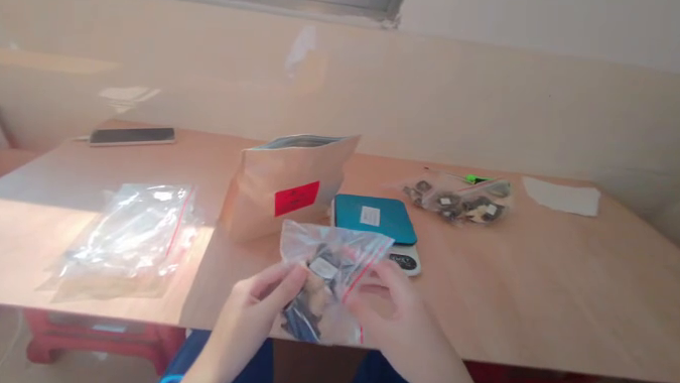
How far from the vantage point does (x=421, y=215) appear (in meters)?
0.619

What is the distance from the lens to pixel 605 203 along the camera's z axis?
30.36 inches

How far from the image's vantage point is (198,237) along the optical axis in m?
0.487

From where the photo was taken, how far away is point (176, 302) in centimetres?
40.8

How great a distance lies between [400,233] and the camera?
20.89 inches

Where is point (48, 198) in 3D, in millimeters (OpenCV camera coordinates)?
(-471, 16, 503)

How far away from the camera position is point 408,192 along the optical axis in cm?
65.4

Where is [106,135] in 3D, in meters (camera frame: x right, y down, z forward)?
(-0.491, -0.153, 0.631)

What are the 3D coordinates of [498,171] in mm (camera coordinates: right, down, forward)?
(387, -68, 818)

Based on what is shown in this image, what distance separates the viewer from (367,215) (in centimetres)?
56.2

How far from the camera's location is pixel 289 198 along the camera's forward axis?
43.9 cm

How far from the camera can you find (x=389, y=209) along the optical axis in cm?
58.9
